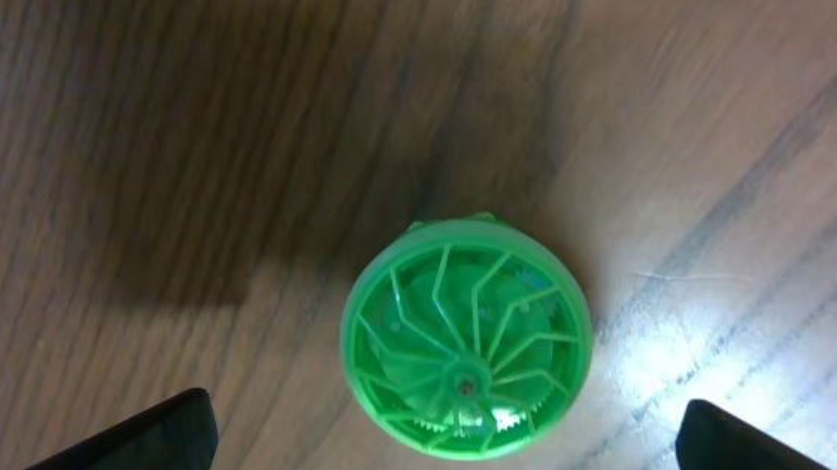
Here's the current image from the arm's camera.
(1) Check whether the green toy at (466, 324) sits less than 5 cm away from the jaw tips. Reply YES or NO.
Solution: YES
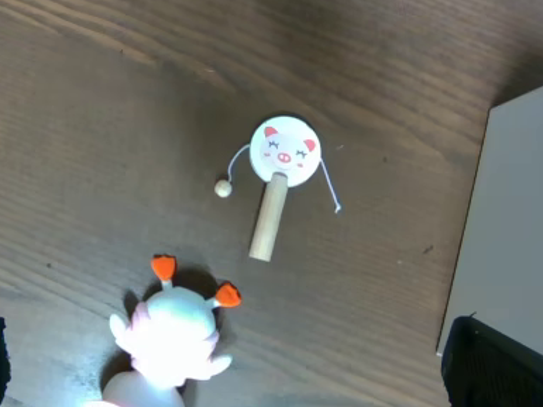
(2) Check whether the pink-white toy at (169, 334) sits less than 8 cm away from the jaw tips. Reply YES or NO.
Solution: NO
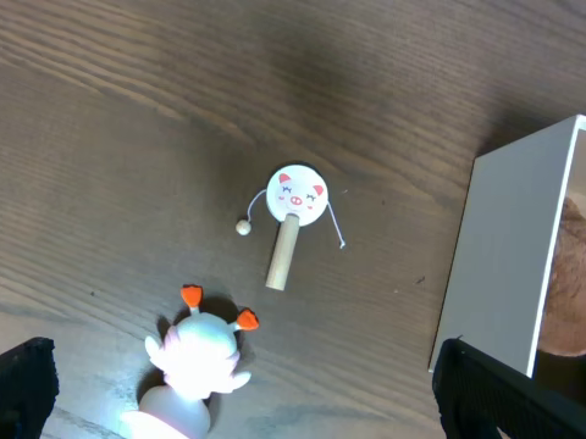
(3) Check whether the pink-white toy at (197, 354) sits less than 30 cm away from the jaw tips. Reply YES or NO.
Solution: YES
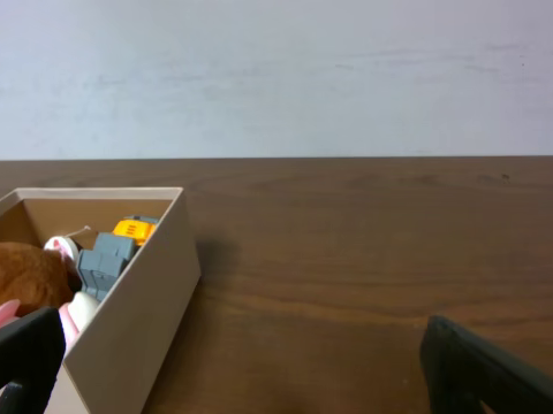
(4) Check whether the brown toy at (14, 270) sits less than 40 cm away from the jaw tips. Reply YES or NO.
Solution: YES
